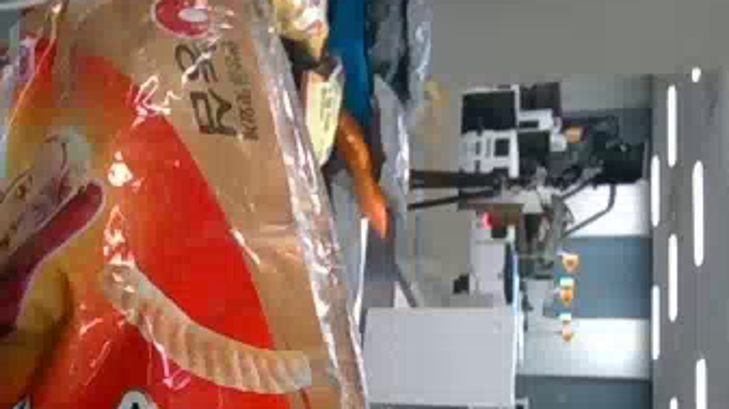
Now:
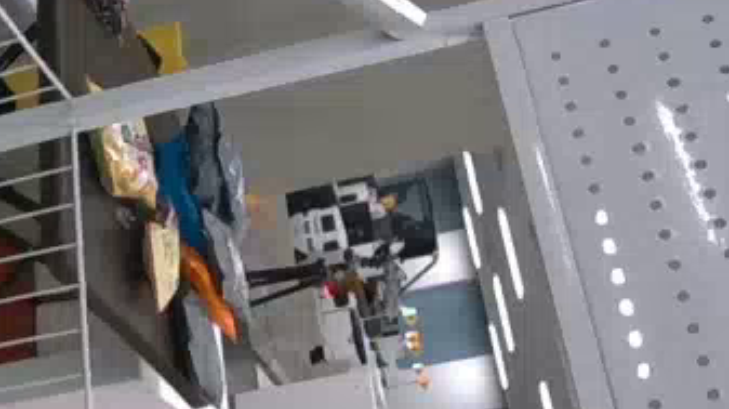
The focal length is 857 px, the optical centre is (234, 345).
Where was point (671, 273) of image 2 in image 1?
out of view
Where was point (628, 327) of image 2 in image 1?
out of view
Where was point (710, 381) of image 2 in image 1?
out of view
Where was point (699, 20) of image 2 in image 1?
out of view
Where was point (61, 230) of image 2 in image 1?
hidden
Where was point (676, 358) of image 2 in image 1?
out of view
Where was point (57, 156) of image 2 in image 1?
out of view
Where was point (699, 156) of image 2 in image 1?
out of view
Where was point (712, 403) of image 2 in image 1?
out of view
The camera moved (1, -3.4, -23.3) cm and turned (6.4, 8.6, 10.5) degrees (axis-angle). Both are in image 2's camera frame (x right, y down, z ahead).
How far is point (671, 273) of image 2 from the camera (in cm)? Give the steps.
Same point in image 1: out of view, so can't triangulate
Depth ≈ 39.7 cm
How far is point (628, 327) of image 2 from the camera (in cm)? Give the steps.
Same point in image 1: out of view, so can't triangulate
Depth ≈ 39.6 cm
